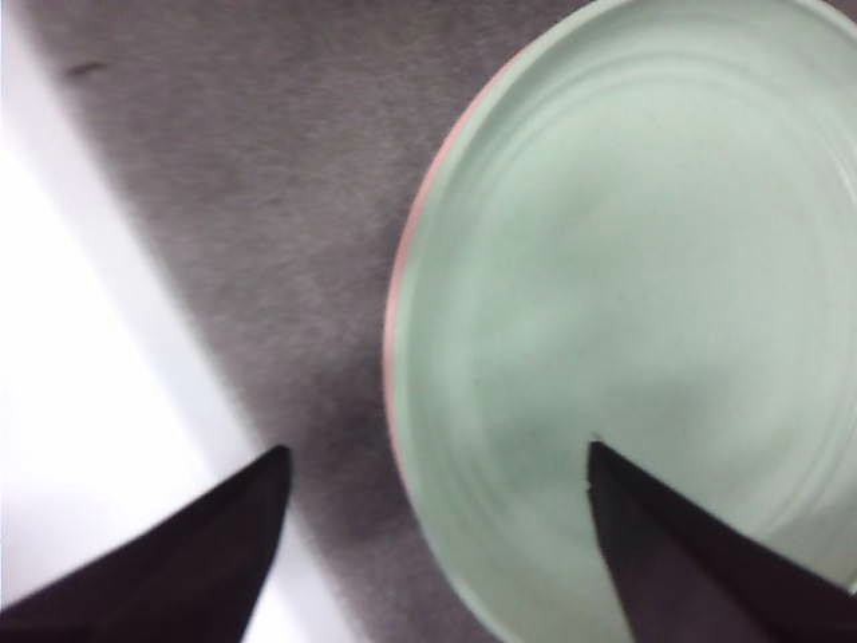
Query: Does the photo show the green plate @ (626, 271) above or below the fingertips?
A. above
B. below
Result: A
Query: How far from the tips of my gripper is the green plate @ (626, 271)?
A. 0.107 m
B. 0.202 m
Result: A
